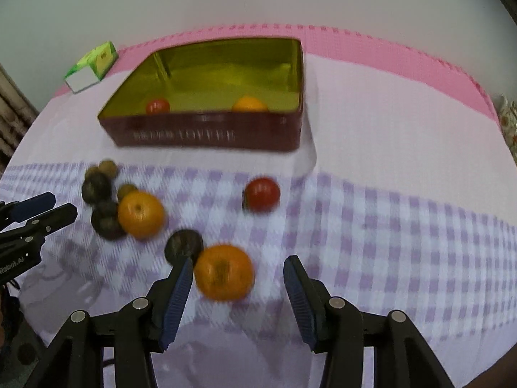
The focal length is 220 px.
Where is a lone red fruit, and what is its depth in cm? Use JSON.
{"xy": [262, 194], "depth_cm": 16.8}
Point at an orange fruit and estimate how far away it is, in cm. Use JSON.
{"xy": [224, 272], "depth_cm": 13.7}
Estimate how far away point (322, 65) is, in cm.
27.4
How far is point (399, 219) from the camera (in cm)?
16.1
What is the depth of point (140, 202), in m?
0.17
